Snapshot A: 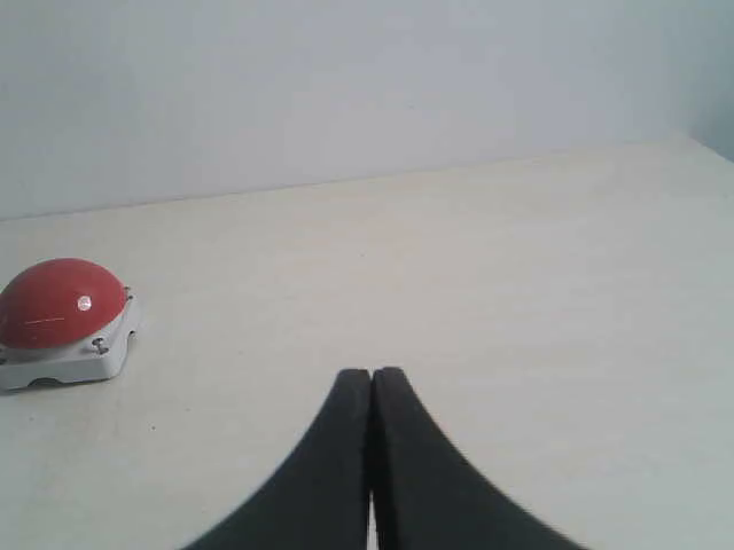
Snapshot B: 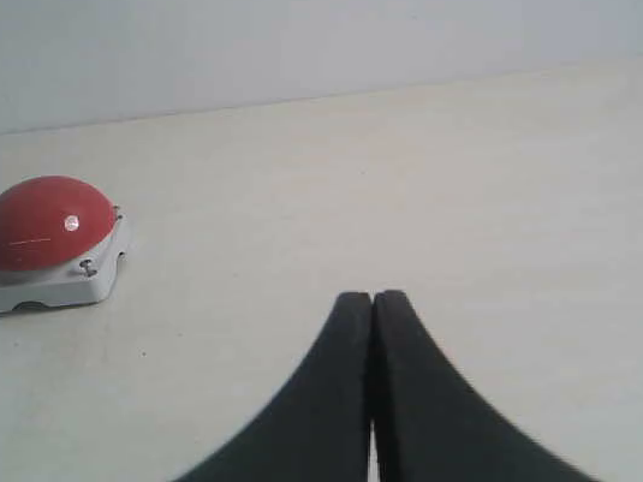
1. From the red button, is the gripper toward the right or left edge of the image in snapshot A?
right
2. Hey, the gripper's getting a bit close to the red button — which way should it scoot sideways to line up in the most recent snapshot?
left
